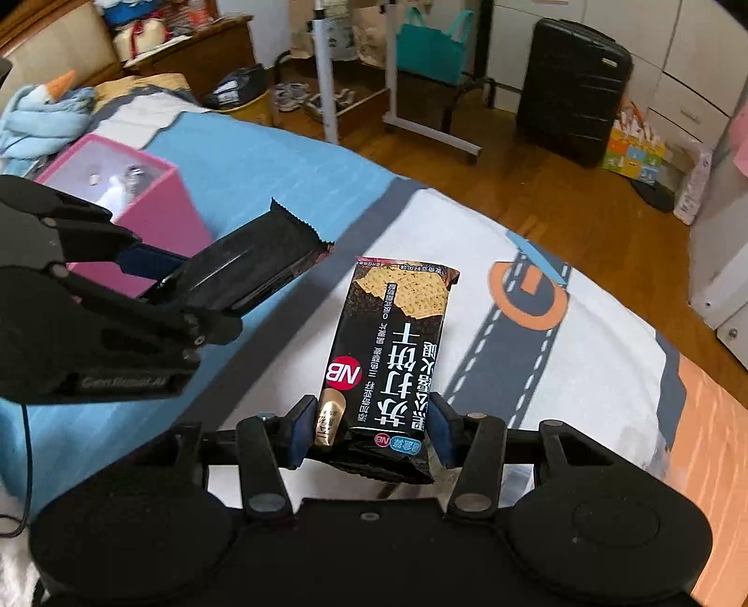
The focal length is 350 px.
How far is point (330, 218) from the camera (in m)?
0.34
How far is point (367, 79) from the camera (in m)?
1.36
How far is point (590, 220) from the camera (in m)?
0.93
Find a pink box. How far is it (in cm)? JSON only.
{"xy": [162, 215], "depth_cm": 25.7}
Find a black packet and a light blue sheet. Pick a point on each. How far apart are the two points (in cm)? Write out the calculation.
Black packet: at (370, 428), depth ≈ 13.8 cm
Light blue sheet: at (232, 165), depth ≈ 40.3 cm
Difference across the image ≈ 31.1 cm
Depth difference = 40.3 - 13.8 = 26.5 cm
Total distance = √(difference across the image² + depth difference²) = √(31.1² + 26.5²) = 40.9 cm
